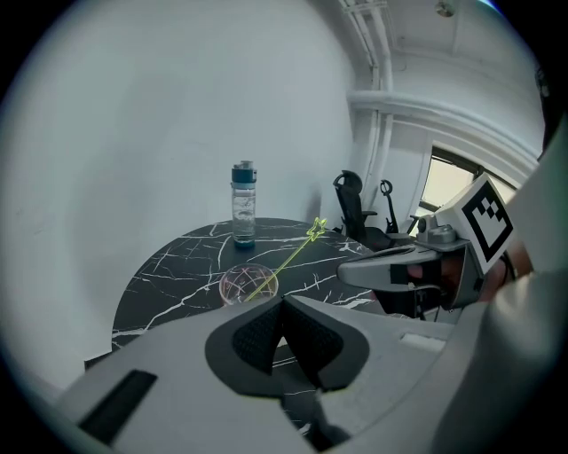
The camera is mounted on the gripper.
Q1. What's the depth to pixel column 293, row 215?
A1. Looks like 1.221 m.

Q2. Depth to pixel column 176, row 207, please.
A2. About 0.490 m.

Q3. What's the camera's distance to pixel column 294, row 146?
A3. Somewhere near 0.915 m.

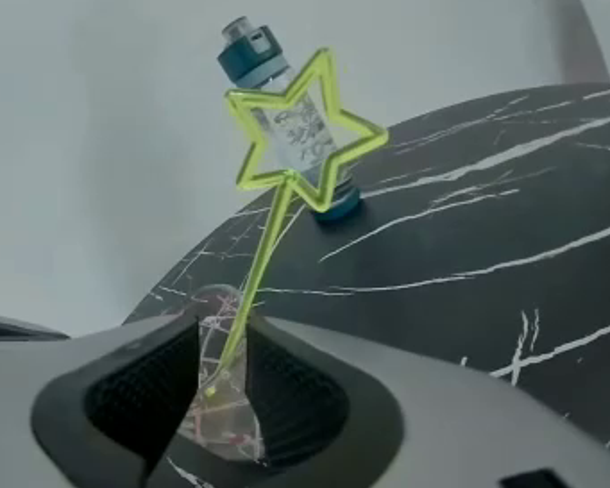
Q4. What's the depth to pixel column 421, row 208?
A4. Looks like 0.291 m.

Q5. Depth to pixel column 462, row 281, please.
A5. About 0.205 m.

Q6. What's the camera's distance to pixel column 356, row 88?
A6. Somewhere near 0.591 m.

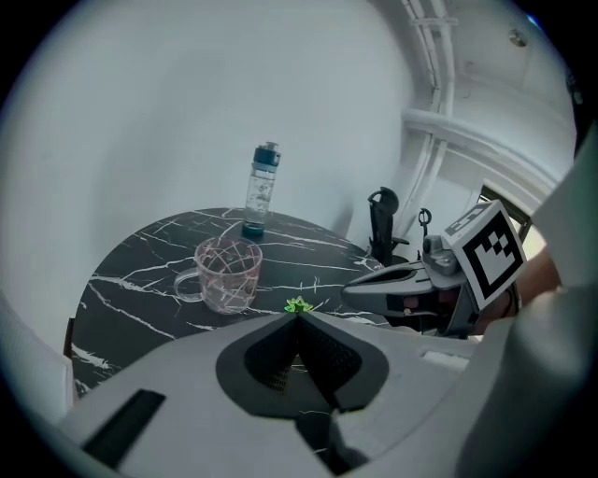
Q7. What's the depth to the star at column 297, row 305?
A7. Looks like 0.241 m.

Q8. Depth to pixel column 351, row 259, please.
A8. About 0.464 m.

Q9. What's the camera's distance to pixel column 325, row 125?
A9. Somewhere near 0.733 m.

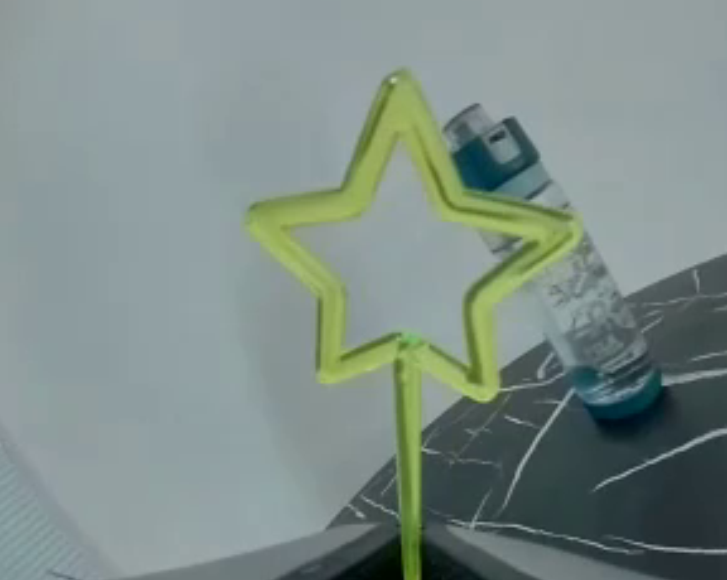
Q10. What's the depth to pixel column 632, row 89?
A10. Looks like 0.469 m.

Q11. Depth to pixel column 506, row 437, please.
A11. About 0.346 m.

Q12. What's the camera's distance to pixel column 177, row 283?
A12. Somewhere near 0.706 m.

